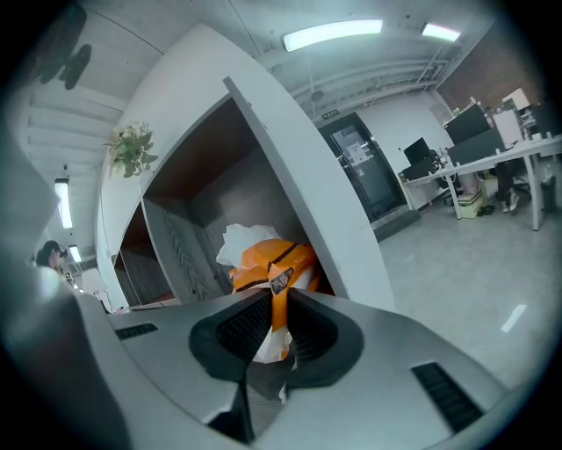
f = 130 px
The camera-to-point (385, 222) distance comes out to 248.2 centimetres.
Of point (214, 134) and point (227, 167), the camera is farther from point (227, 167).
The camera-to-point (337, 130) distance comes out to 271.5 centimetres.
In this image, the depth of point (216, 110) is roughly 13.4 centimetres.
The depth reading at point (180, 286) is 19.8 centimetres.
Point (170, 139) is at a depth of 33.5 centimetres.
